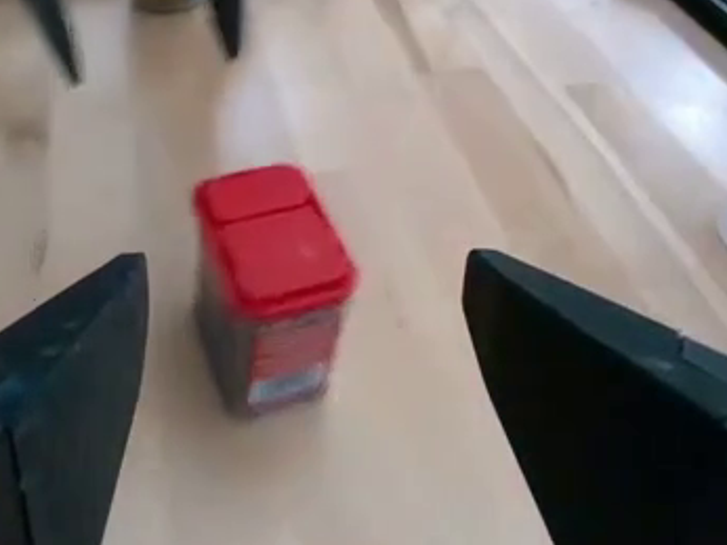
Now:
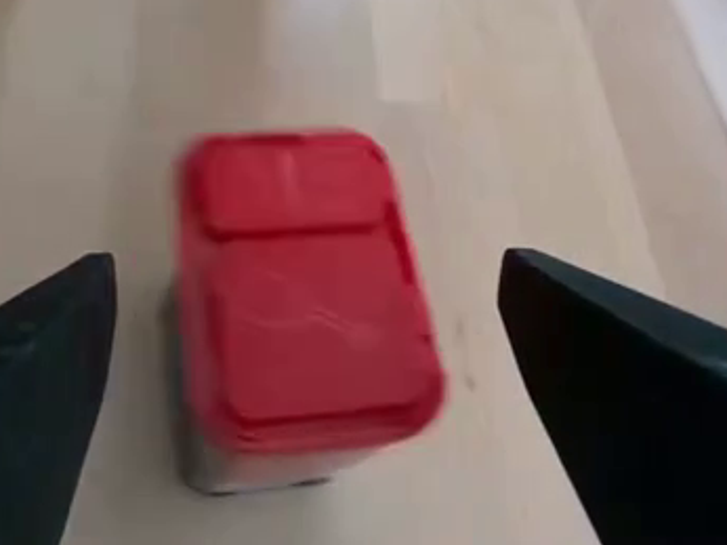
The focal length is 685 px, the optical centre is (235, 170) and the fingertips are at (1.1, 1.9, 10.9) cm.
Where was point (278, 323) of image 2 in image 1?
[262, 257]
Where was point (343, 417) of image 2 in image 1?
[309, 291]
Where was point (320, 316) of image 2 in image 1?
[285, 249]
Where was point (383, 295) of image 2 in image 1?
[316, 234]
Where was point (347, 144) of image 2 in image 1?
[283, 170]
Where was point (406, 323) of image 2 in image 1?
[330, 245]
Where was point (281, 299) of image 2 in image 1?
[262, 245]
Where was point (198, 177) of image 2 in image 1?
[204, 198]
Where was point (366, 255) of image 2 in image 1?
[303, 218]
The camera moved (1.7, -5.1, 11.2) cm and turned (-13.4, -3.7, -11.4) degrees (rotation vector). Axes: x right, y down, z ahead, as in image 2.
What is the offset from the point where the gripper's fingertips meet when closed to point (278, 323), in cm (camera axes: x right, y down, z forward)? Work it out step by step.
In image 1: (262, 257)
Lens distortion: small
Without the rotation = (262, 257) rotated by (13.4, 3.7, 11.4) degrees = (304, 105)
Disparity in y = 105 - 323 = -218 px
Pixels from centre = 105 - 170 = -65 px
Depth = (focal length * move down - pixels from centre * move ahead) / disparity = (685 * (-5.1) - (-65) * 11.2) / (-218) = (-3493.5 - (-728)) / (-218) = -2765.5 / (-218) = 12.7 cm
Right of the camera = (x - centre x) * depth / focal length = (278 - 235) * 12.7 / 685 = 0.8 cm
Down from the camera = (y - centre y) * depth / focal length = (323 - 170) * 12.7 / 685 = 2.8 cm
From the fingertips = (right, down, depth) - fingertips = (0.8, 2.8, 12.7) - (1.1, 1.9, 10.9) = (-0.3, 0.9, 1.8) cm
Between the fingers? maybe
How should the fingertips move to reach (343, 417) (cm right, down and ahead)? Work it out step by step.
In image 1: (309, 291)
Lens distortion: small
Without the rotation = (309, 291) rotated by (13.4, 3.7, 11.4) degrees = (343, 147)
Disparity in y = 147 - 417 = -270 px
Pixels from centre = 147 - 170 = -23 px
Depth = (focal length * move down - pixels from centre * move ahead) / disparity = (685 * (-5.1) - (-23) * 11.2) / (-270) = (-3493.5 - (-257.6)) / (-270) = -3235.9 / (-270) = 12.0 cm
Right of the camera = (x - centre x) * depth / focal length = (343 - 235) * 12.0 / 685 = 1.9 cm
Down from the camera = (y - centre y) * depth / focal length = (417 - 170) * 12.0 / 685 = 4.3 cm
From the fingertips = (right, down, depth) - fingertips = (1.9, 4.3, 12.0) - (1.1, 1.9, 10.9) = (0.8, 2.4, 1.1) cm
Between the fingers? no
